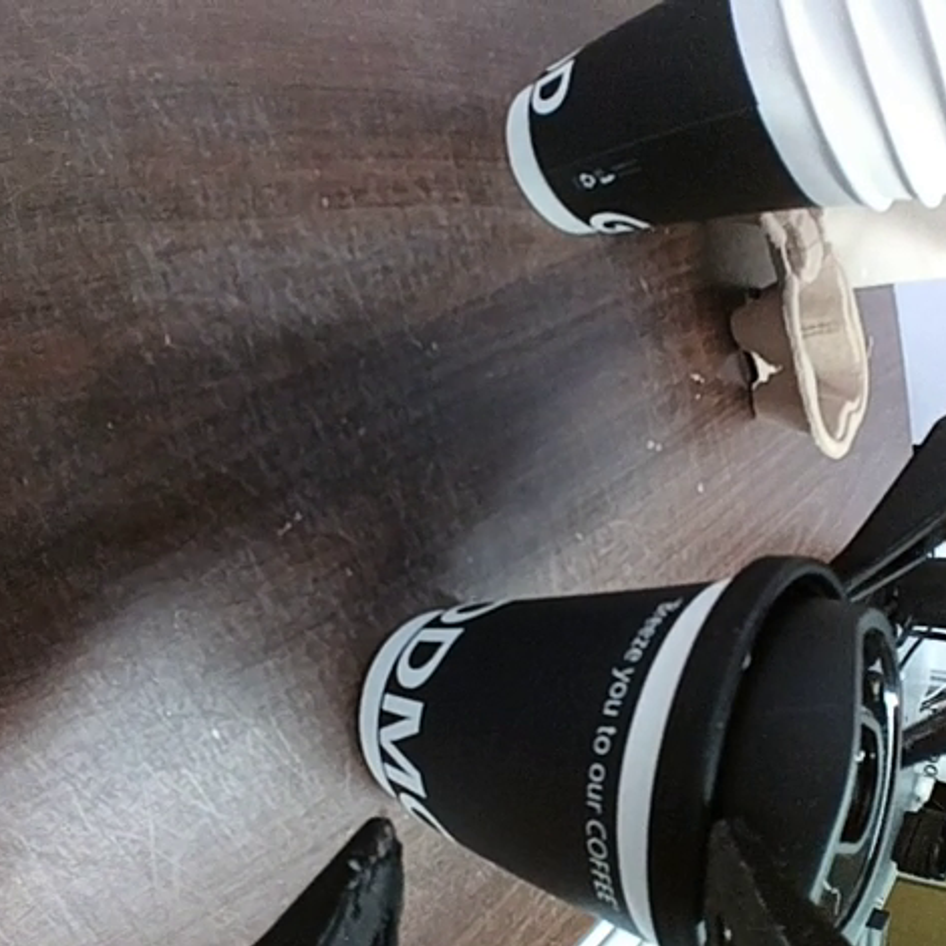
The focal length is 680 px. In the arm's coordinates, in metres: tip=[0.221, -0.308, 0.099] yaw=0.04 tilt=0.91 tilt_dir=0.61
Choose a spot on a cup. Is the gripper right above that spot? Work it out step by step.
Cup: at (572, 735)
Spot straight below the gripper: (280, 714)
Offset right in the image ≈ 0.019 m
Offset up in the image ≈ 0.012 m (measured in the arm's xy plane; from this camera angle, the point appears below the landing spot)
Image right, in the arm's axes = (cos(yaw), sin(yaw)) = (cos(0.04), sin(0.04)) = (0.999, 0.040)
Image up, in the arm's axes = (-sin(yaw), cos(yaw)) = (-0.040, 0.999)
Move = offset right × image right + offset up × image up = 0.019 × (0.999, 0.040) + 0.012 × (-0.040, 0.999) = (0.019, 0.013) m
Target = tip + move = (0.221, -0.308) + (0.019, 0.013) = (0.240, -0.295) m
Length of the move = √(0.019² + 0.013²) = 0.023 m
Lined up (within 0.02 m)? 0.023 ≥ 0.02, so no
